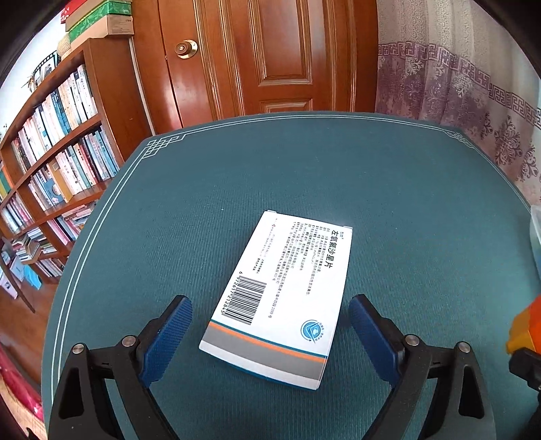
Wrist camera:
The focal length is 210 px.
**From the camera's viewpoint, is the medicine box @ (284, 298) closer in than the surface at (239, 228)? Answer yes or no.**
Yes

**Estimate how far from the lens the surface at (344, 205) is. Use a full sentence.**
The surface at (344, 205) sits 175 mm from the camera.

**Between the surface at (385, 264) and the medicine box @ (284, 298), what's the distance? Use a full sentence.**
A straight line from the surface at (385, 264) to the medicine box @ (284, 298) would be 83 mm long.

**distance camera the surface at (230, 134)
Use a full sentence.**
The camera sees the surface at (230, 134) at a depth of 287 mm.

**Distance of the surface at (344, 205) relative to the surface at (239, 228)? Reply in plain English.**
Straight-line distance, the surface at (239, 228) to the surface at (344, 205): 93 mm.

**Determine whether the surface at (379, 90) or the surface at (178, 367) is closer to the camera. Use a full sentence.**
Comparing the surface at (379, 90) with the surface at (178, 367), the nearer to the camera is the surface at (178, 367).

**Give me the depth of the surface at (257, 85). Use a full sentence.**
From the lens, the surface at (257, 85) is about 562 mm away.

